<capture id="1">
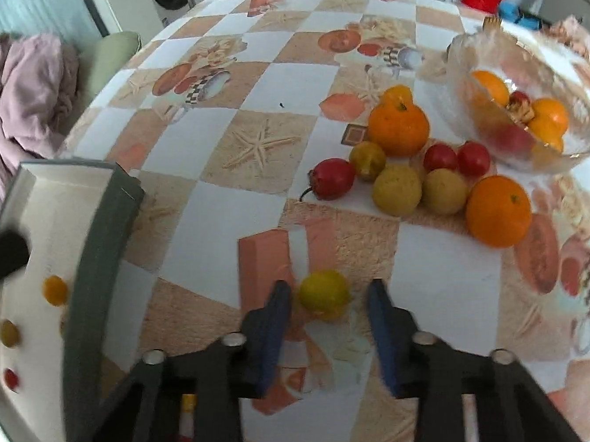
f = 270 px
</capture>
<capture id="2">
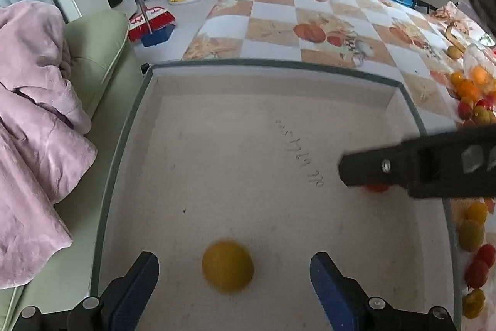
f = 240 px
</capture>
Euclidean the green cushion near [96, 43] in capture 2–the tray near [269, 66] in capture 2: 22.1 in
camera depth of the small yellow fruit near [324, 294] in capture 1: 4.5 in
